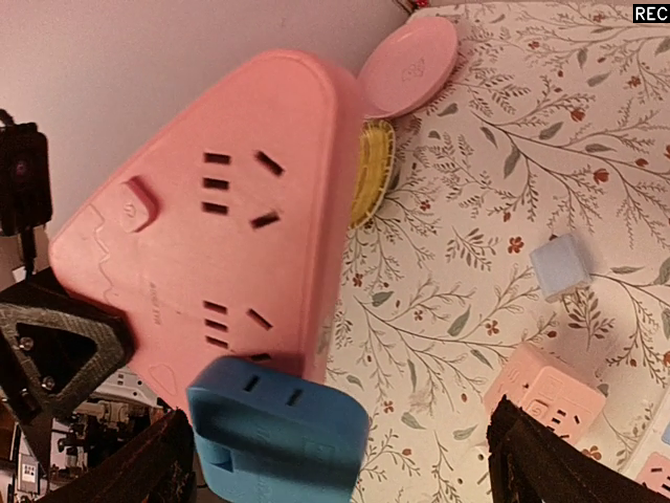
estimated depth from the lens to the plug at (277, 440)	0.086 meters.
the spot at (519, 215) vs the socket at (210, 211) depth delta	0.224 meters.
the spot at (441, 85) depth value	0.432 meters.
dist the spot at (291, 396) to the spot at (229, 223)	0.048 meters.
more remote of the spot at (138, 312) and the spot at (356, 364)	The spot at (356, 364).
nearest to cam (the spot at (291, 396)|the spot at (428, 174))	The spot at (291, 396).
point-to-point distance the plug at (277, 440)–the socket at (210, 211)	0.063 meters.
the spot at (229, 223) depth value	0.086 meters.
